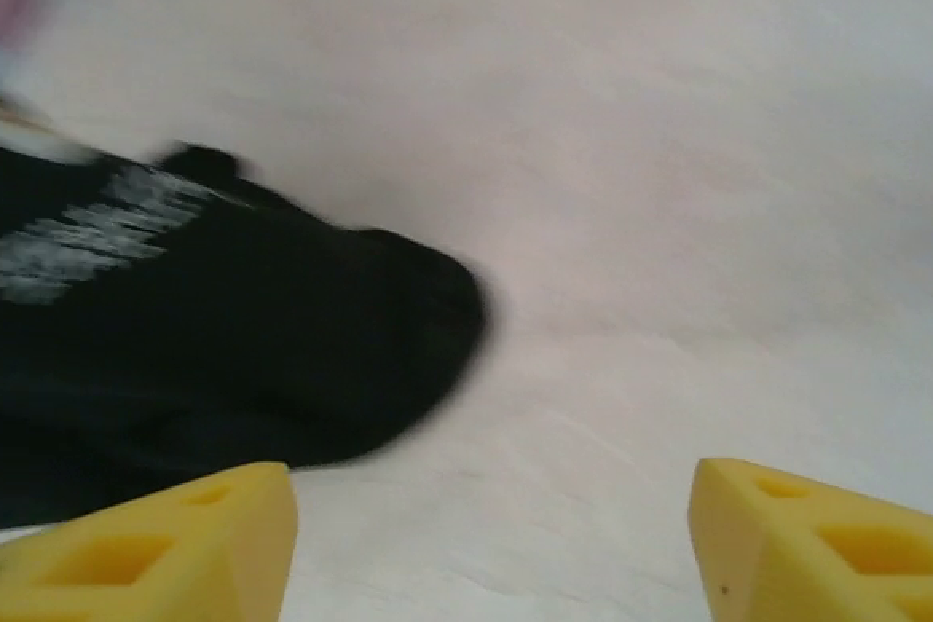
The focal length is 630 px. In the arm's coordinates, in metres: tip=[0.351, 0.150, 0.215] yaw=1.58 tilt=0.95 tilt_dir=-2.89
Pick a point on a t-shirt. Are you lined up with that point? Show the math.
T-shirt: pixel (217, 335)
Going straight down, the gripper lands at: (642, 535)
Offset right in the image ≈ -0.139 m
Offset up in the image ≈ 0.069 m
Image right, in the arm's axes = (cos(yaw), sin(yaw)) = (cos(1.58), sin(1.58)) = (-0.009, 1.000)
Image up, in the arm's axes = (-sin(yaw), cos(yaw)) = (-1.000, -0.009)
Move = offset right × image right + offset up × image up = -0.139 × (-0.009, 1.000) + 0.069 × (-1.000, -0.009) = (-0.068, -0.140) m
Goal = tip + move = (0.351, 0.150) + (-0.068, -0.140) = (0.283, 0.010) m
Length of the move = √((-0.068)² + (-0.140)²) = 0.156 m
Lined up (within 0.02 m)? 0.156 ≥ 0.02, so no
